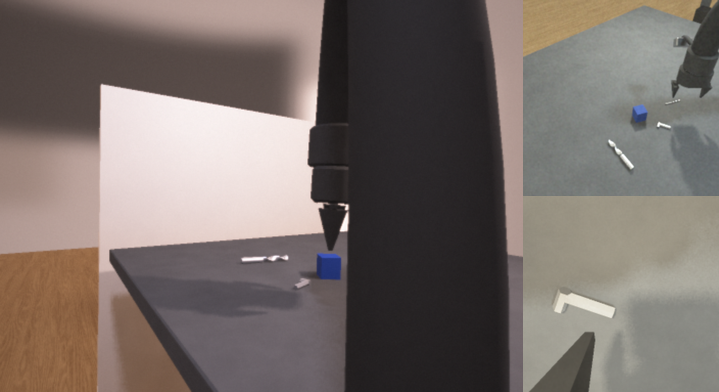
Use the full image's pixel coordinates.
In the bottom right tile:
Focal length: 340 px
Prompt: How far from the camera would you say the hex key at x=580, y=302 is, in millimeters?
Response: It's about 225mm away.

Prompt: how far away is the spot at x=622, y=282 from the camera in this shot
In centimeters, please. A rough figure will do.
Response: About 22cm from the camera.

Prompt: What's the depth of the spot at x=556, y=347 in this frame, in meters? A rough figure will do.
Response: Depth: 0.26m.

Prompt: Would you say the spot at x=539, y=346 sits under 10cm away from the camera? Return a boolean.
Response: false

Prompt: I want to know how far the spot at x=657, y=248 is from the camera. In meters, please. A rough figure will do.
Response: Estimated at 0.20m.

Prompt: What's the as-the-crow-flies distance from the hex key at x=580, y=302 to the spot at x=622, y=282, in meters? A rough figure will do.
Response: I'd say 0.03m.

